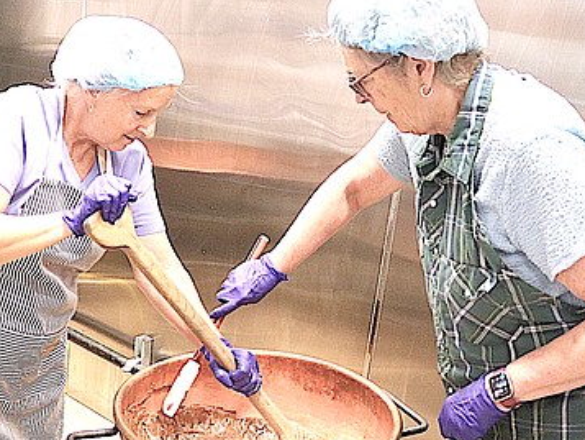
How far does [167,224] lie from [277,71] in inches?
25.2

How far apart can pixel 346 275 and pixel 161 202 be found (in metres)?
0.74

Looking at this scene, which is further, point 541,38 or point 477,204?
point 541,38

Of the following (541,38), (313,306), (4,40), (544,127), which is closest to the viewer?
(544,127)

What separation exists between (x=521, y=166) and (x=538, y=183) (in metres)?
0.03

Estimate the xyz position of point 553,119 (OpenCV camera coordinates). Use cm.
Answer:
(35, -14, 134)

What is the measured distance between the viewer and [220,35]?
262 cm

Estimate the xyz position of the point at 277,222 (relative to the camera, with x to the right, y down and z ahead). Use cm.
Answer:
(-4, 1, 256)

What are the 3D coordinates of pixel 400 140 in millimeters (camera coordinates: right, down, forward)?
(182, -133, 1655)

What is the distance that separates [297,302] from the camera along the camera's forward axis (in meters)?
2.53

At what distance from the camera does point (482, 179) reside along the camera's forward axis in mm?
1356

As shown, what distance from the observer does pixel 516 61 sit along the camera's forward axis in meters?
2.08

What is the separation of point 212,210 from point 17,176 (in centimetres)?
119

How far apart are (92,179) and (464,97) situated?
668 mm

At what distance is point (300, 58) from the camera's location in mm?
2427

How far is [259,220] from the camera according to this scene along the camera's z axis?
8.53 feet

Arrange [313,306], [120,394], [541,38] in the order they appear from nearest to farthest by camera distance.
[120,394] < [541,38] < [313,306]

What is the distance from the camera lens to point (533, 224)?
1.30m

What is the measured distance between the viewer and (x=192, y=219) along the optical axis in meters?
2.79

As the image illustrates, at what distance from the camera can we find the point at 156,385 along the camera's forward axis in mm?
1733

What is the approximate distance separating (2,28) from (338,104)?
145 centimetres

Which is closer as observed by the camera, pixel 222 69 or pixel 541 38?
pixel 541 38

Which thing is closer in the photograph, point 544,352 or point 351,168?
point 544,352
